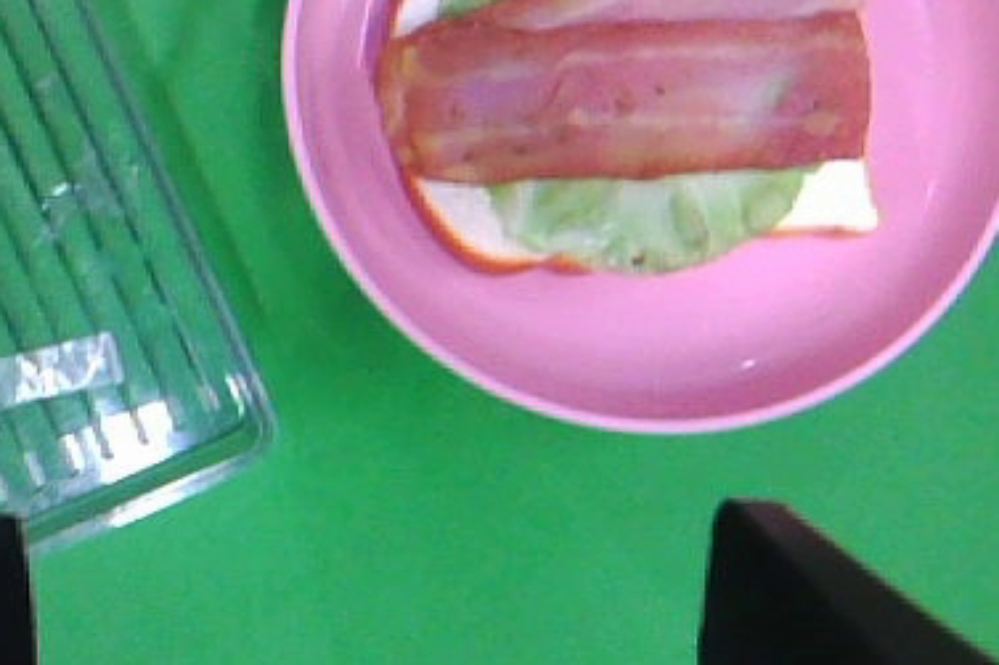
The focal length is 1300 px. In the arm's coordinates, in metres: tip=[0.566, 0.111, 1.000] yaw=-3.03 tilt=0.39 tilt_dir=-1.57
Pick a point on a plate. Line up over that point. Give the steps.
Plate: at (759, 335)
Spot straight below the gripper: (301, 383)
Offset right in the image ≈ 0.134 m
Offset up in the image ≈ 0.016 m
Image right, in the arm's axes = (cos(yaw), sin(yaw)) = (cos(-3.03), sin(-3.03)) = (-0.994, -0.111)
Image up, in the arm's axes = (-sin(yaw), cos(yaw)) = (0.111, -0.994)
Move = offset right × image right + offset up × image up = 0.134 × (-0.994, -0.111) + 0.016 × (0.111, -0.994) = (-0.131, -0.031) m
Target = tip + move = (0.566, 0.111) + (-0.131, -0.031) = (0.435, 0.080) m
Distance to move = √((-0.131)² + (-0.031)²) = 0.135 m
Already lined up (within 0.02 m)? 0.135 ≥ 0.02, so no
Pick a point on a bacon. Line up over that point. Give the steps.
Bacon: at (653, 96)
Spot straight below the gripper: (301, 383)
Offset right in the image ≈ 0.095 m
Offset up in the image ≈ 0.083 m
Image right, in the arm's axes = (cos(yaw), sin(yaw)) = (cos(-3.03), sin(-3.03)) = (-0.994, -0.111)
Image up, in the arm's axes = (-sin(yaw), cos(yaw)) = (0.111, -0.994)
Move = offset right × image right + offset up × image up = 0.095 × (-0.994, -0.111) + 0.083 × (0.111, -0.994) = (-0.085, -0.093) m
Target = tip + move = (0.566, 0.111) + (-0.085, -0.093) = (0.481, 0.018) m
Distance to move = √((-0.085)² + (-0.093)²) = 0.126 m
Already lined up (within 0.02 m)? 0.126 ≥ 0.02, so no
